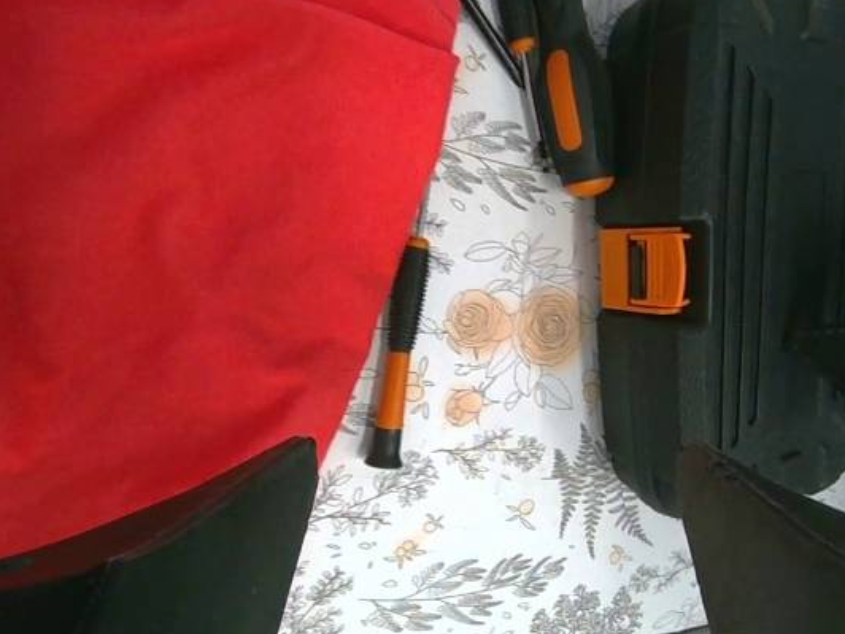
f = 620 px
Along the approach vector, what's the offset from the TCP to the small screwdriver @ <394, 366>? around 3.2 inches
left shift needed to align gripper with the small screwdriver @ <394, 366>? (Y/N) Y
